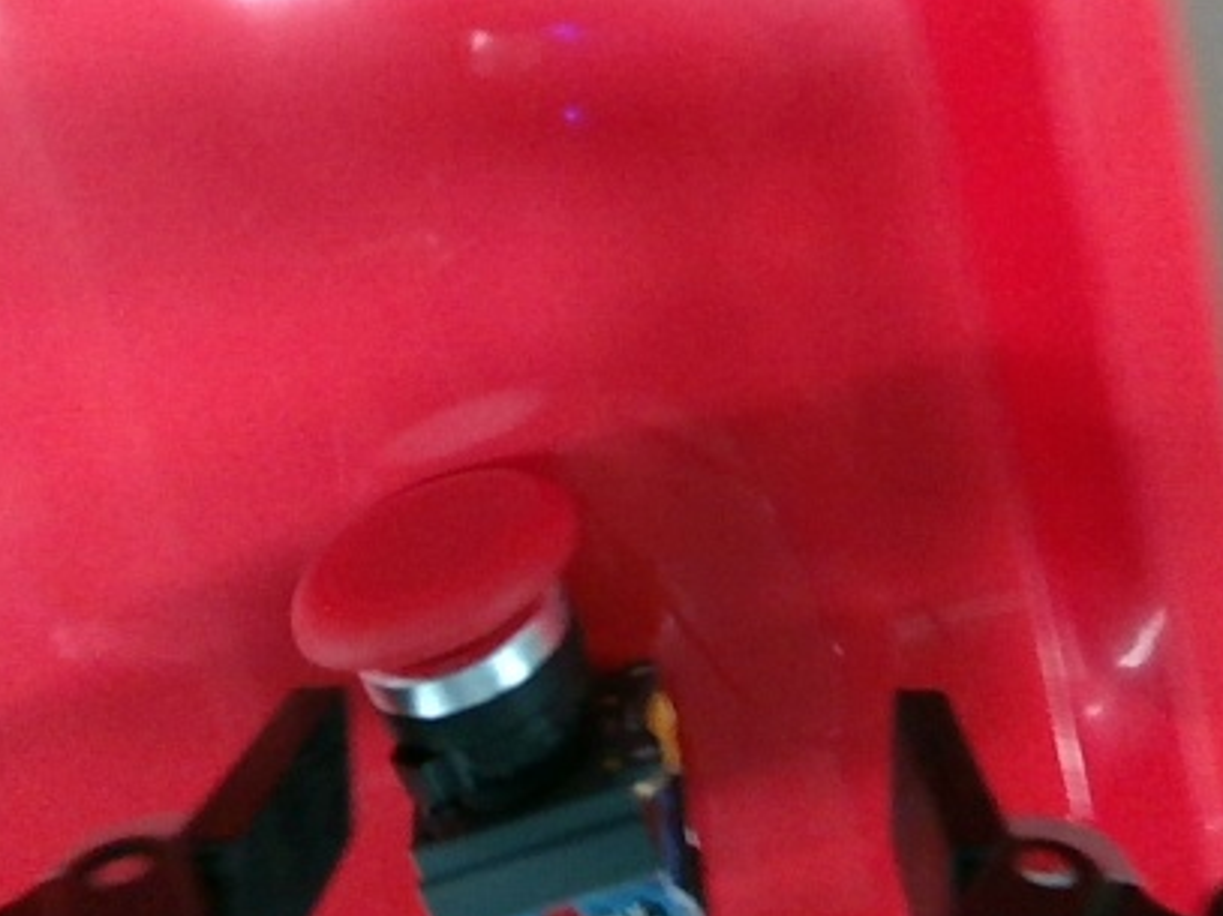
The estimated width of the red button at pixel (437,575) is 4 centimetres.
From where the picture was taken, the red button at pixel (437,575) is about 15 centimetres away.
